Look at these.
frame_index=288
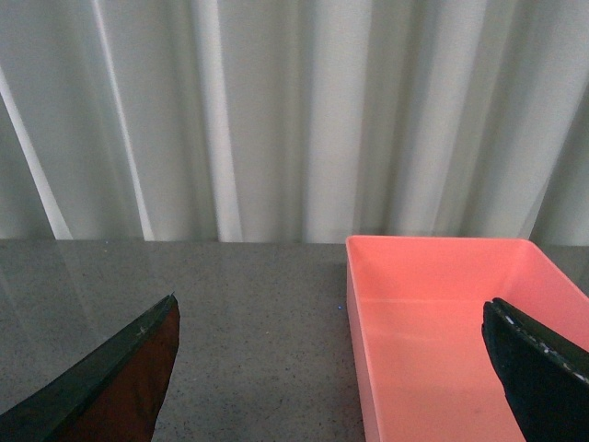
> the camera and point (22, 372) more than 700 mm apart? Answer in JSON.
{"value": false}
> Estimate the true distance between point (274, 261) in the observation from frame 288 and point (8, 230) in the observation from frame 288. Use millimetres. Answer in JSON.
{"value_mm": 491}
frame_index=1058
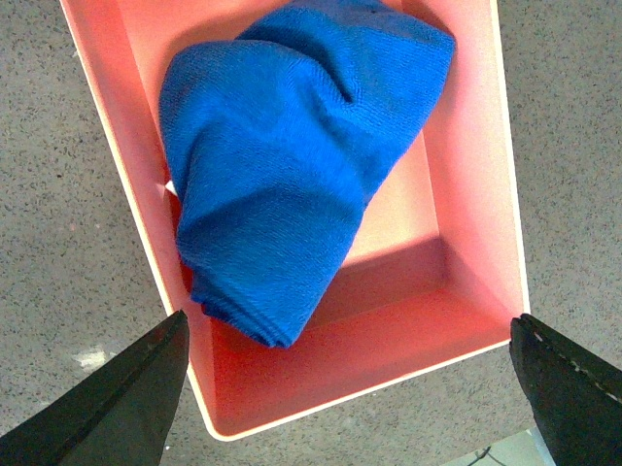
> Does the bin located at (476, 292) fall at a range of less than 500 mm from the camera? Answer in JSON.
{"value": true}
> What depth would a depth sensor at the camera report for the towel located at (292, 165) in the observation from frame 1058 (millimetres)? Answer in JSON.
{"value_mm": 245}
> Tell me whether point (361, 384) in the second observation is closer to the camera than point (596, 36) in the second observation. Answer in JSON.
{"value": true}
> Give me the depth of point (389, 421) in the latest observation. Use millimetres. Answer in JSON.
{"value_mm": 395}
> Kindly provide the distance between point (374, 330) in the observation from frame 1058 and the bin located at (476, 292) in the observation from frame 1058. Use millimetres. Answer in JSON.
{"value_mm": 90}
